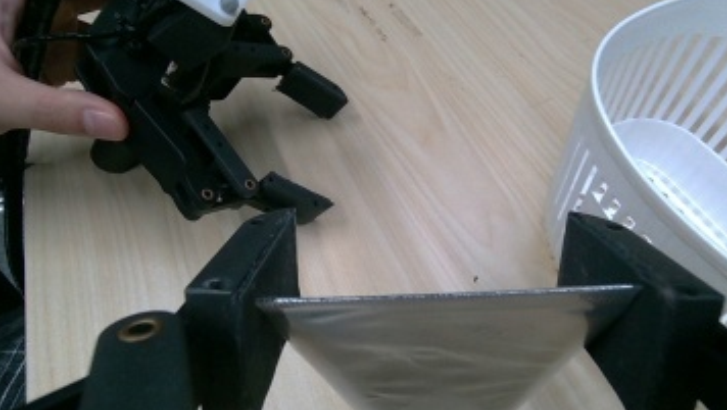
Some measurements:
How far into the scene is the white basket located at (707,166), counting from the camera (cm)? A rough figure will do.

22 cm

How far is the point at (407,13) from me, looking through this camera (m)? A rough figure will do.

0.36 m

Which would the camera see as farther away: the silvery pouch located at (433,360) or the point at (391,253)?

the point at (391,253)

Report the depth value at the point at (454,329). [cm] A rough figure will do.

7 cm

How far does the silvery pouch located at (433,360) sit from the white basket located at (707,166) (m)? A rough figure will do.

0.23 m

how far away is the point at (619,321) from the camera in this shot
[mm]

73 mm

